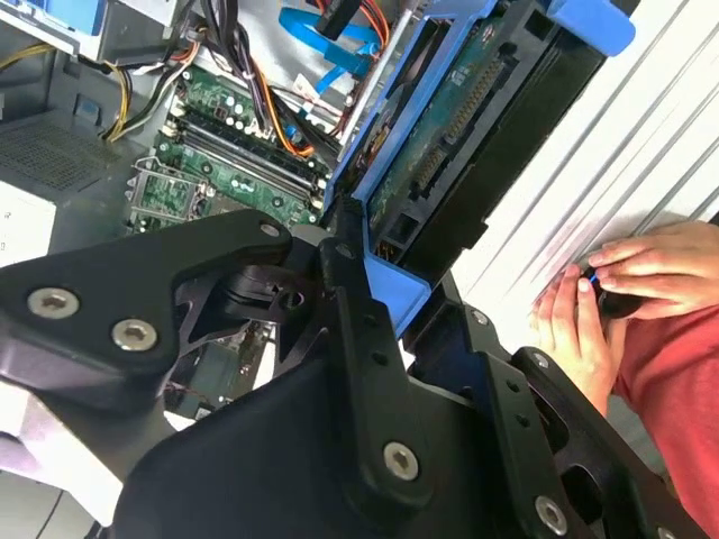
> Checking: how far is the surface at (599, 54) from my camera right now (centimetres)? Leave out the unit.
9.7
> Checking: how far is the surface at (695, 156) from my camera right now (centimetres)? Leave out the unit.
43.5
> Checking: how far is the surface at (201, 403) from my camera right now (centimetres)? Leave out the unit.
40.0
> Checking: how far is the surface at (235, 449) from my camera right now (centimetres)? Leave out the unit.
6.2
> Checking: how far is the surface at (311, 302) from my camera right now (centimetres)? Leave out the unit.
10.9
